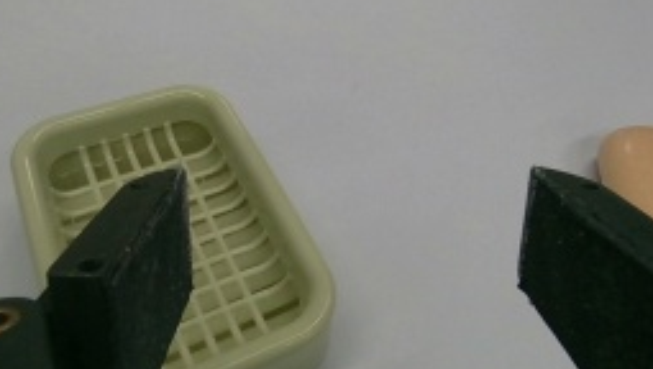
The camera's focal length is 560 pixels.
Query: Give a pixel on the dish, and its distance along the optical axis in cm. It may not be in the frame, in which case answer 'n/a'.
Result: x=252, y=252, 20.0 centimetres
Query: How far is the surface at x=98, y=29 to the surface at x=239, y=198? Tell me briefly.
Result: Approximately 14.9 centimetres.
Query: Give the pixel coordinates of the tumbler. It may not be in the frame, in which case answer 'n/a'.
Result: n/a
